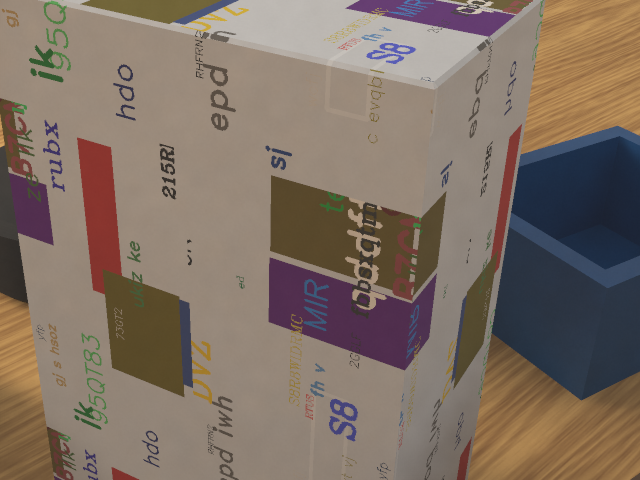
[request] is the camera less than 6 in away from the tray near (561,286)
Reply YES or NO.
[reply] NO
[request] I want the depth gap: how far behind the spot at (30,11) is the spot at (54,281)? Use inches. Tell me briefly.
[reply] That's about 1.4 in.
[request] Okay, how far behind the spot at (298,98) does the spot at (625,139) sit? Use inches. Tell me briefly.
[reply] About 9.1 in.
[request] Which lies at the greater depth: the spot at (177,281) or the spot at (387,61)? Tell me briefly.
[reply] The spot at (177,281), it's more distant.
